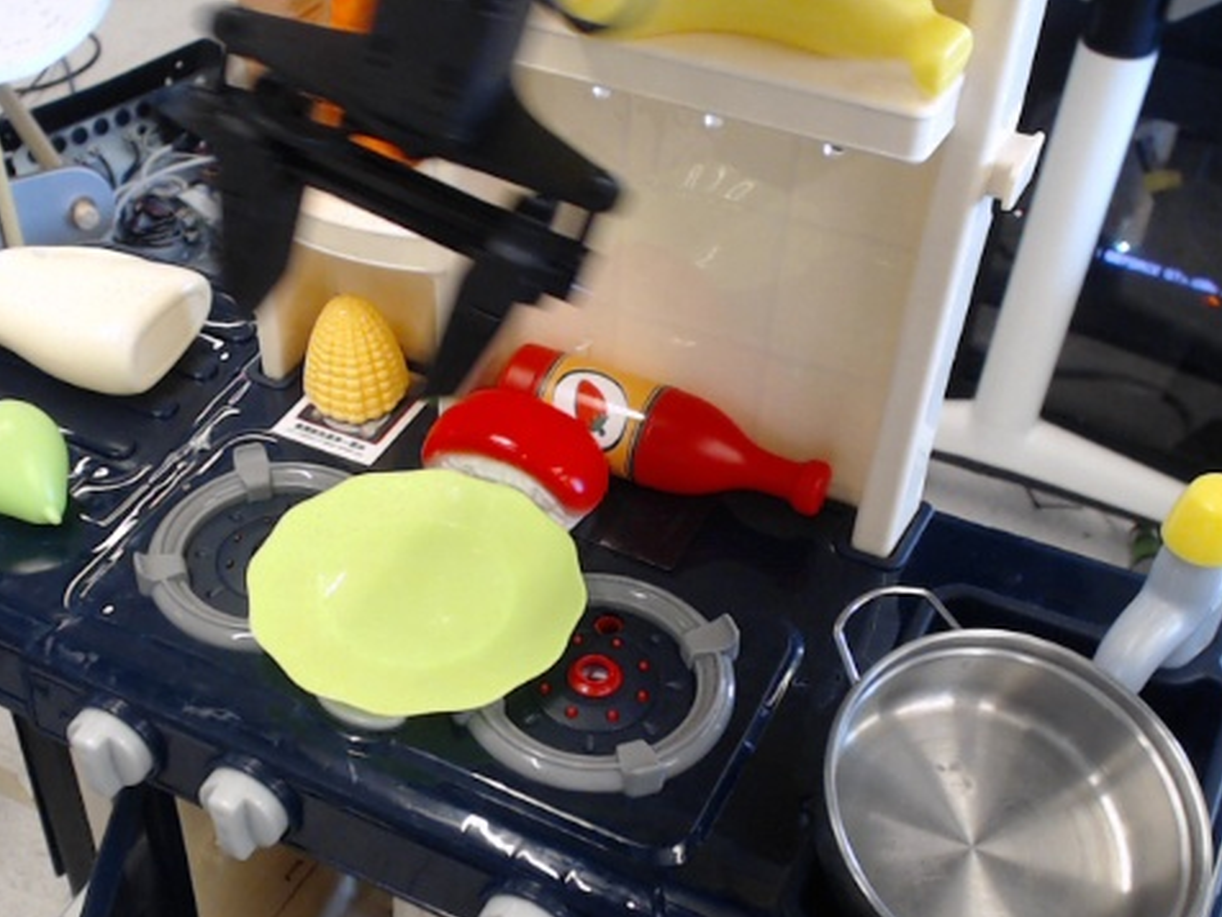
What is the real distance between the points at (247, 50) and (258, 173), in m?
0.03
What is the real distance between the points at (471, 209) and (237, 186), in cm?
5.5
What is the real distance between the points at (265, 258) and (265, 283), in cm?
1.1
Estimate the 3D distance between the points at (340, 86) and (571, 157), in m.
0.05
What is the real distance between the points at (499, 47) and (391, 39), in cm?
2.4
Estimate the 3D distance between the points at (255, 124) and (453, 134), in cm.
4.9
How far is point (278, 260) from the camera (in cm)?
39.7
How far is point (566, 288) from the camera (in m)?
0.36
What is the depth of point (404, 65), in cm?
33.4
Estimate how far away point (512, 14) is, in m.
0.34
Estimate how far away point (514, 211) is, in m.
0.37
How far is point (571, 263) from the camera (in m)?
0.36
